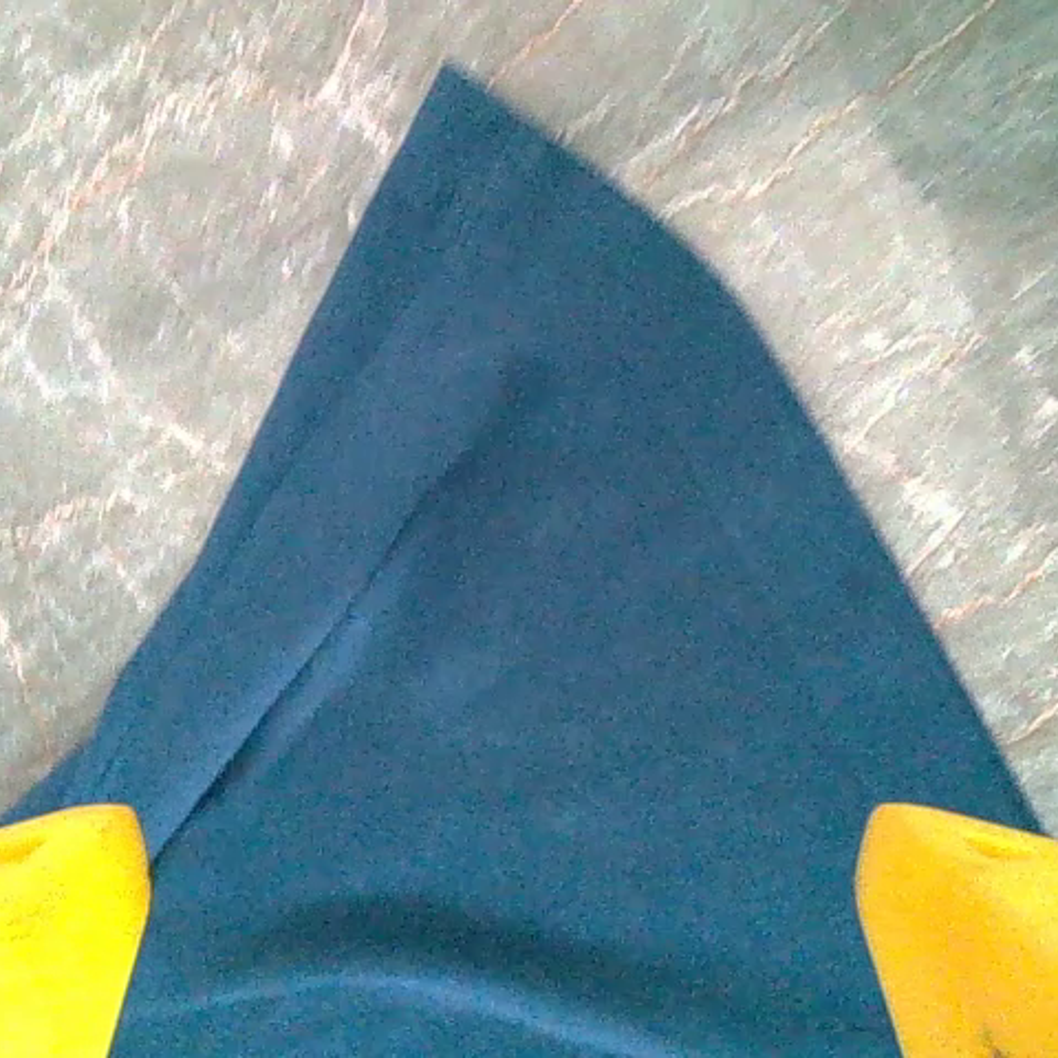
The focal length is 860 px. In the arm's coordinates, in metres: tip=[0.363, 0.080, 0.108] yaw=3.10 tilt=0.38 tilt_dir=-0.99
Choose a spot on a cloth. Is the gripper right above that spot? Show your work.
Cloth: pixel (556, 618)
Going straight down, the gripper lands at: (596, 629)
Gap right in the image ≈ -0.008 m
Gap up in the image ≈ 0.002 m
Image right, in the arm's axes = (cos(yaw), sin(yaw)) = (cos(3.10), sin(3.10)) = (-0.999, 0.042)
Image up, in the arm's axes = (-sin(yaw), cos(yaw)) = (-0.042, -0.999)
Move = gap right × image right + gap up × image up = -0.008 × (-0.999, 0.042) + 0.002 × (-0.042, -0.999) = (0.008, -0.002) m
Goal = tip + move = (0.363, 0.080) + (0.008, -0.002) = (0.371, 0.078) m
Length of the move = √(0.008² + (-0.002)²) = 0.008 m
Lined up (within 0.02 m)? 0.008 < 0.02, so yes
